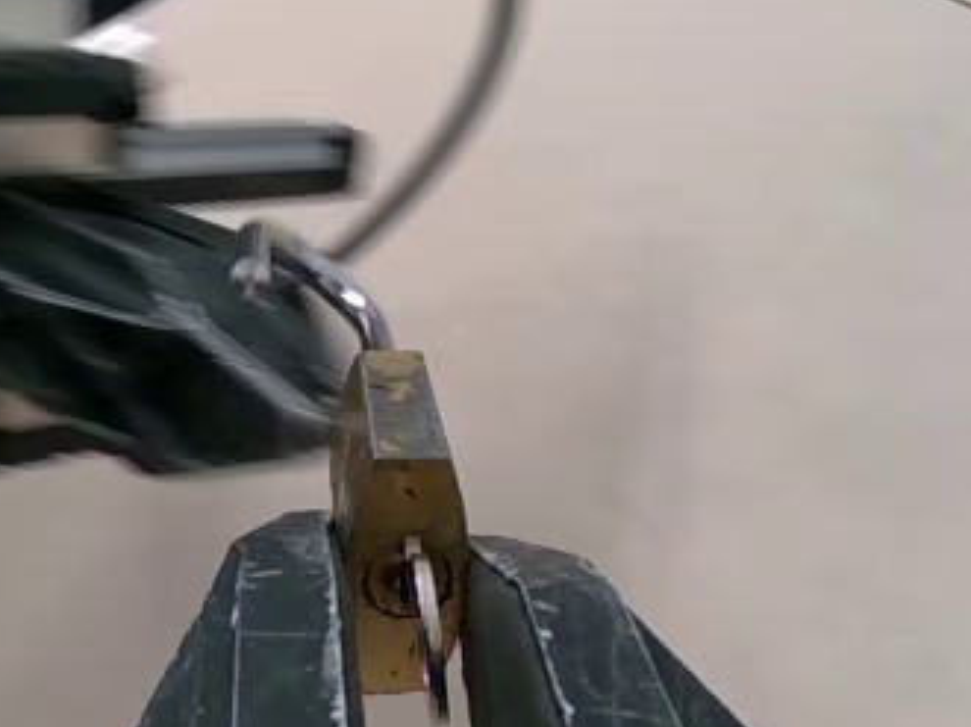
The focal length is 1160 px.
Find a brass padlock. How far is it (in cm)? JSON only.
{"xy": [392, 463], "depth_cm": 9.4}
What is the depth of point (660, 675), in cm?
7.2
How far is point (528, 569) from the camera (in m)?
0.085
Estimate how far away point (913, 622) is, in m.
0.216
